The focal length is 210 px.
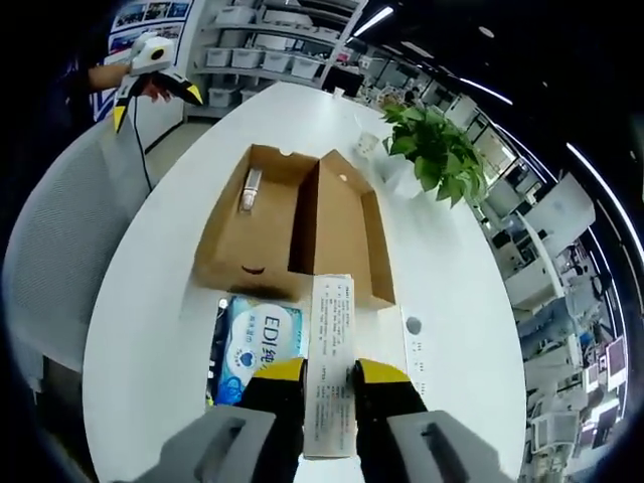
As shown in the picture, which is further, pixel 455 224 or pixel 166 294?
pixel 455 224

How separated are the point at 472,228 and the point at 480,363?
0.613m

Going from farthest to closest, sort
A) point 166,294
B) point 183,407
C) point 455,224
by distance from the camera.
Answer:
point 455,224 > point 166,294 > point 183,407

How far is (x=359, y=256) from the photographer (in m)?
0.393

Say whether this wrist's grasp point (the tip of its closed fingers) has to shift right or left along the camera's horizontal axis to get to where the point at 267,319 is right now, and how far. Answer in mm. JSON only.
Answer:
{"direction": "left", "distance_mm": 88}

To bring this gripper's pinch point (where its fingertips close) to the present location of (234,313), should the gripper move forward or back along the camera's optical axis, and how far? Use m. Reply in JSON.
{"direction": "forward", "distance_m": 0.103}

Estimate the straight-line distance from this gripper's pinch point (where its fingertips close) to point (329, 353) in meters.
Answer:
0.023

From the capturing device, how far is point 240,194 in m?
0.400

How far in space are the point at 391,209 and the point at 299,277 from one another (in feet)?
1.375

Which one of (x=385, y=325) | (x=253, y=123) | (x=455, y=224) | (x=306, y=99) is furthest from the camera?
(x=306, y=99)

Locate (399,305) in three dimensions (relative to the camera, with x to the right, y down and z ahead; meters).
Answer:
(0.138, 0.090, 0.406)

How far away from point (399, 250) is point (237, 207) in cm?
37.7

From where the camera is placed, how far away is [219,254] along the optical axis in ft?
1.049

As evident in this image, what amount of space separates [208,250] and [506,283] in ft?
10.649

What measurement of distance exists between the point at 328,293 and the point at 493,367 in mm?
612

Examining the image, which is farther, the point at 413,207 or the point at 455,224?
the point at 455,224

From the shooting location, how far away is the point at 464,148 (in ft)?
1.409

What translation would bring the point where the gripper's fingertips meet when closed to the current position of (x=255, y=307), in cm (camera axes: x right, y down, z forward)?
(-10.4, 0.1, 11.4)

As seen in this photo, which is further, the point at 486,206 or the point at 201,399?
the point at 486,206

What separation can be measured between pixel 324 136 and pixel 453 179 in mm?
491

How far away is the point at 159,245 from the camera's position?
281mm

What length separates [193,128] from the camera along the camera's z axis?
1.635 m

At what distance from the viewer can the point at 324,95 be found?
45.21 inches

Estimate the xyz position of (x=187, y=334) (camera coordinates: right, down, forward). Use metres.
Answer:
(-0.204, 0.105, 0.238)

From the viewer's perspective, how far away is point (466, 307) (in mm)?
490

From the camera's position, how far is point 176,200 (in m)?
0.337

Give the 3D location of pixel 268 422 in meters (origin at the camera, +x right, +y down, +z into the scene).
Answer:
(-0.020, 0.052, 0.052)
